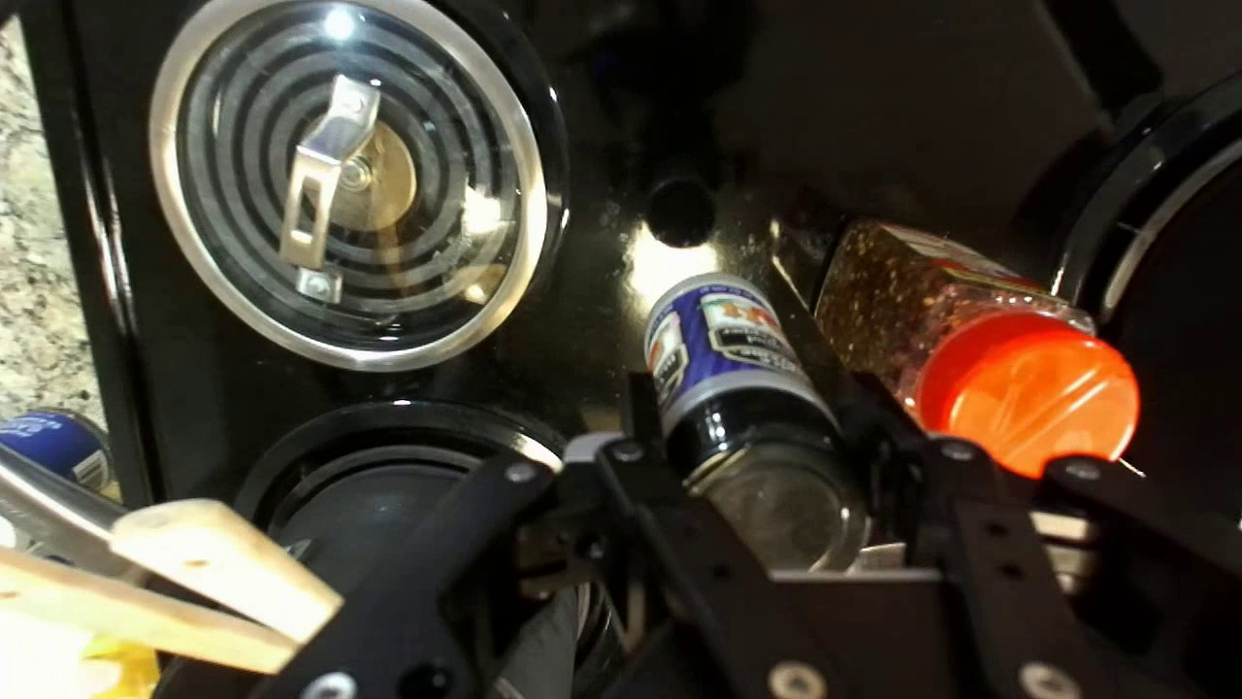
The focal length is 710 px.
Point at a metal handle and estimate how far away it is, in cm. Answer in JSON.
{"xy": [338, 137], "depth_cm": 28.8}
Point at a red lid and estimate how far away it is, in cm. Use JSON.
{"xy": [1029, 386], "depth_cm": 19.9}
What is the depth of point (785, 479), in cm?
14.5
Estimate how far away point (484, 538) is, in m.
0.100
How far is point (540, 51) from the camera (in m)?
0.312
